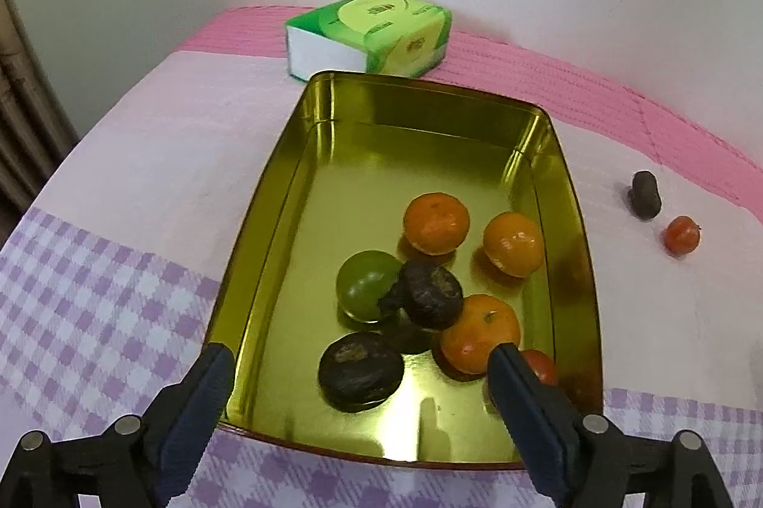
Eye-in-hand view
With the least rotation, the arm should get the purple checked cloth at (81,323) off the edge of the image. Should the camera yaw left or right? Right.
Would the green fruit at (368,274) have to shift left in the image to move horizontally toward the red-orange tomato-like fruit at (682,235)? No.
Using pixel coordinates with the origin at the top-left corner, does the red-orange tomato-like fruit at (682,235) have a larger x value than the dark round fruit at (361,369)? Yes.
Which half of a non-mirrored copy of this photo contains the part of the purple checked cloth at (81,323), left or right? Left.
